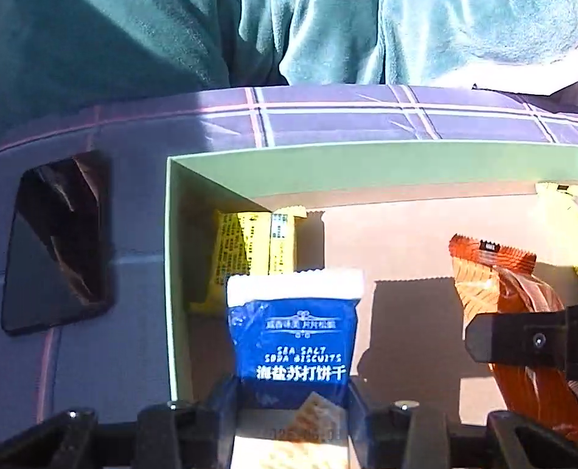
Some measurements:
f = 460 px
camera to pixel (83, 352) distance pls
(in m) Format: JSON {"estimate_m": 0.241}
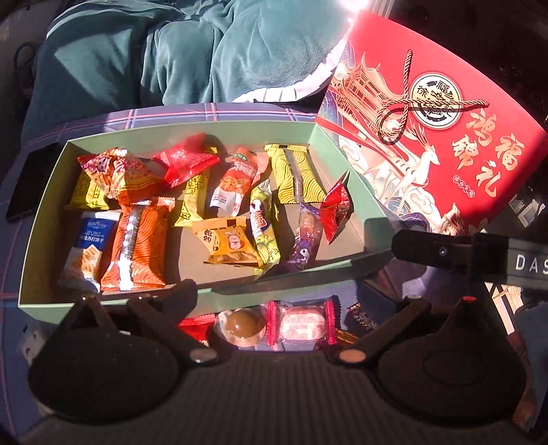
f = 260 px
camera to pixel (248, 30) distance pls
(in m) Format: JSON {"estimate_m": 0.414}
